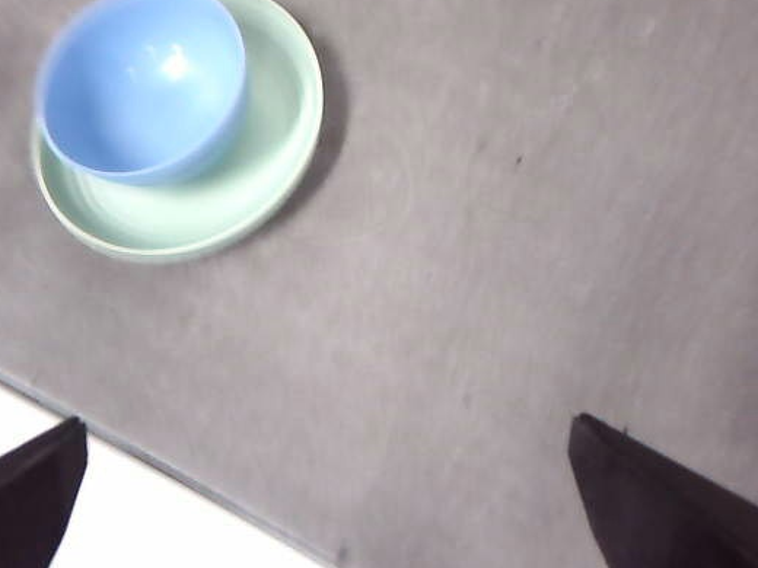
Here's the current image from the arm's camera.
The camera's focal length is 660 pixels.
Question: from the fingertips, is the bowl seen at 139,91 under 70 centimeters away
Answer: yes

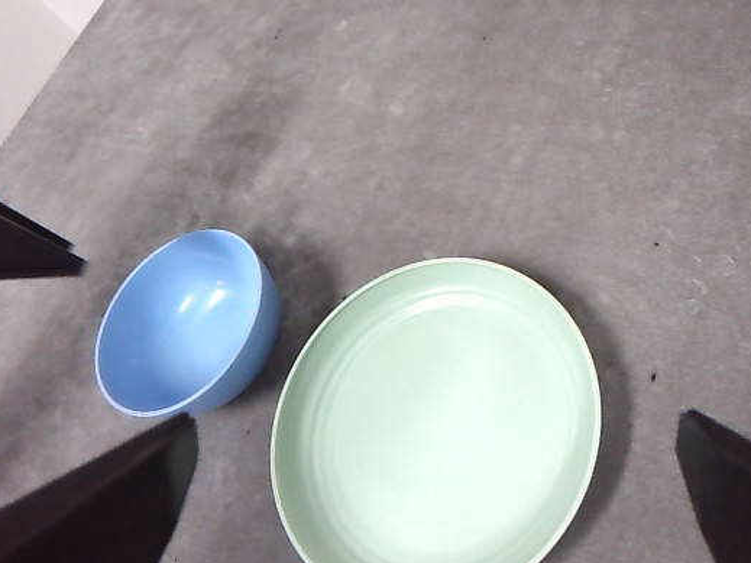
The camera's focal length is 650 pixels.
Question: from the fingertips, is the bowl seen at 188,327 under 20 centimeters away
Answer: no

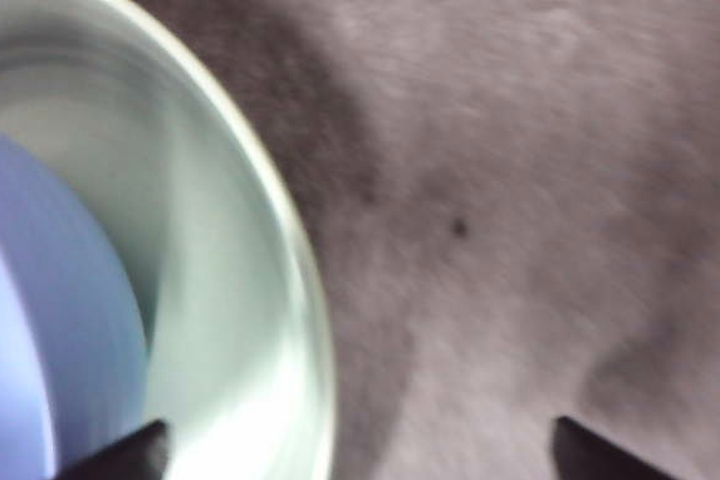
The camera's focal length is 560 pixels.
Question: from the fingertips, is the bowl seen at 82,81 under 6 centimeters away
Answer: no

